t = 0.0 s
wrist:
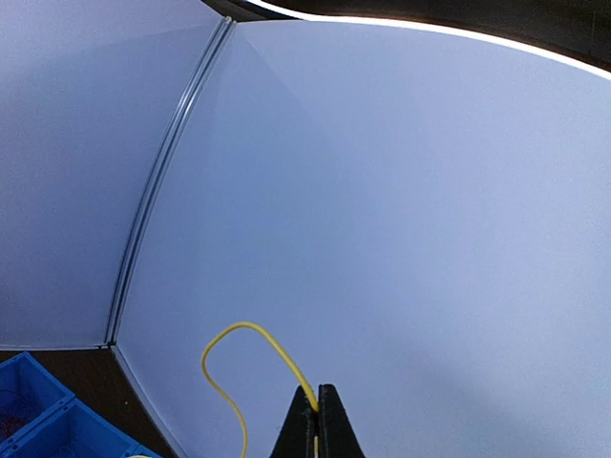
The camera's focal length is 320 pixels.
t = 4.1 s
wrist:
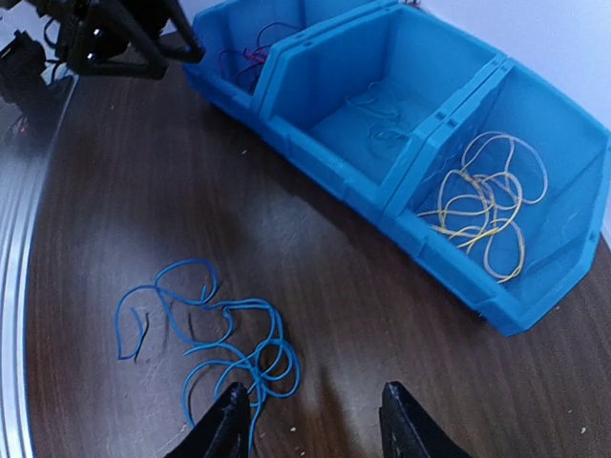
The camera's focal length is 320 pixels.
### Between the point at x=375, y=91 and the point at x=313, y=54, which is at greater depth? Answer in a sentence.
The point at x=375, y=91 is the farther one.

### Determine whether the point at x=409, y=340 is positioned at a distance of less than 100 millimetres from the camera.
No.

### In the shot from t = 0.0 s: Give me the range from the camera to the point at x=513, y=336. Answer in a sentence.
Its depth is about 307 millimetres.

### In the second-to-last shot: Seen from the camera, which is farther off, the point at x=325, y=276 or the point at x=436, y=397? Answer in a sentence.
That's the point at x=325, y=276.

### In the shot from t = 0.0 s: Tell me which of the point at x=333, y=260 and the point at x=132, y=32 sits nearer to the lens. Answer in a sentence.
It's the point at x=333, y=260.

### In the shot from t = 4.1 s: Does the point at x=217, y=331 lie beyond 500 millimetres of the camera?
No.

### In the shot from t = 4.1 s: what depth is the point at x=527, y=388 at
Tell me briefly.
About 227 millimetres.

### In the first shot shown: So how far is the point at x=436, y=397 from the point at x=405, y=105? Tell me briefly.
Roughly 386 millimetres in a straight line.

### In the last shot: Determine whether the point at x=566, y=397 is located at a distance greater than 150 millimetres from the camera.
Yes.

